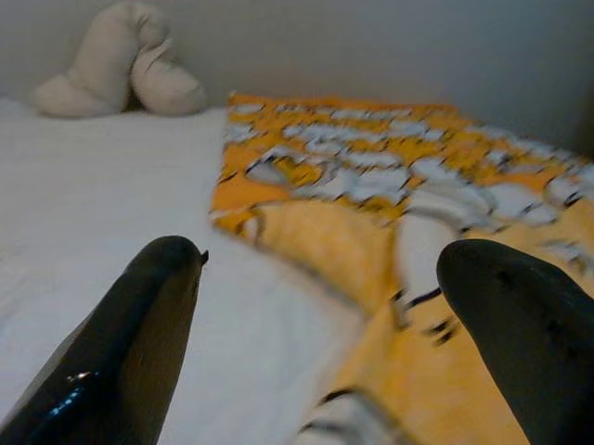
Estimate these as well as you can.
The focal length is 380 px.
[request] Quick one: depth of point (440, 166)?
[reply] 0.712 m, roughly.
[request] If you measured from the camera, would point (308, 139) or point (346, 247) be closer?
[reply] Point (346, 247) is closer.
[request] How far from the camera would you say point (467, 271) is?
[reply] Roughly 0.090 m.
[request] distance point (346, 247) and point (199, 230)
[reply] Estimated: 0.215 m.
[request] Depth estimate for point (199, 230), please.
[reply] Close to 0.496 m.
[request] Is point (76, 293) out past 0.2 m from the camera?
[reply] Yes
[request] Looking at this photo, what's the depth of point (510, 140)?
[reply] Close to 0.891 m.
